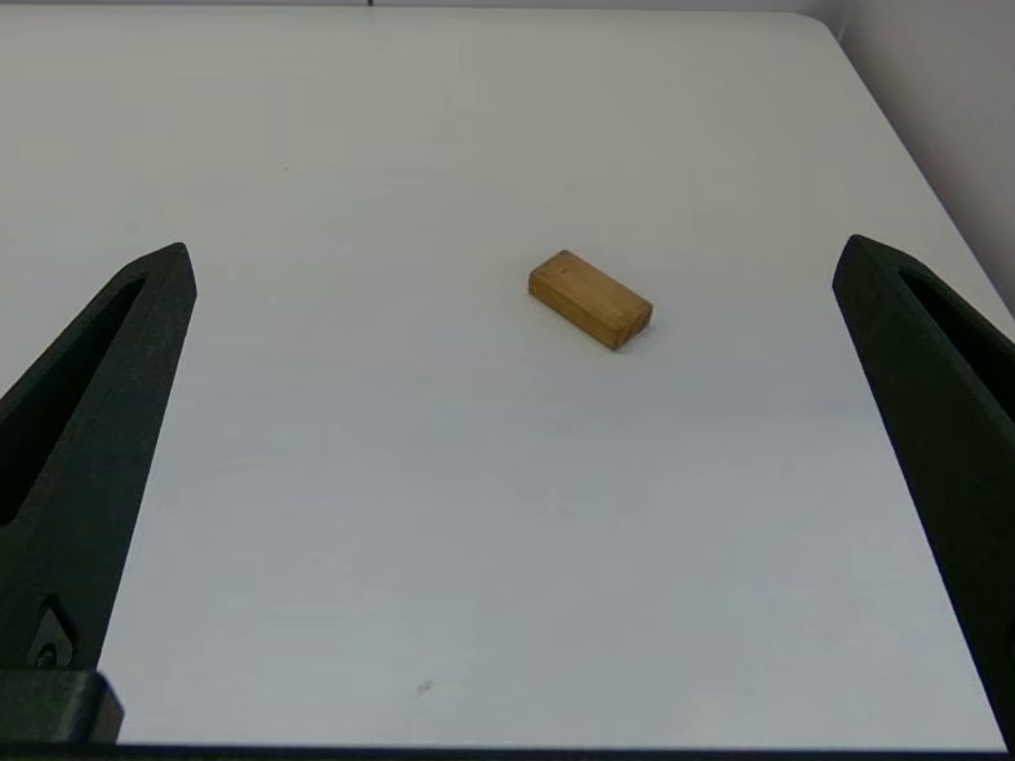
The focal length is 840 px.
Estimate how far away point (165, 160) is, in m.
0.516
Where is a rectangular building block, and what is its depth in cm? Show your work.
Pixel: (591, 301)
Edges: (540, 264), (639, 333)
Apparent size = √((639 - 540)² + (333 - 264)²) = 121 px
Actual size ≈ 5.9 cm
Distance = focal length × actual size / apparent size = 840 × 5.9 / 121 = 41.0 cm
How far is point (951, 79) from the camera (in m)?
0.522
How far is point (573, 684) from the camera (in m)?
0.273
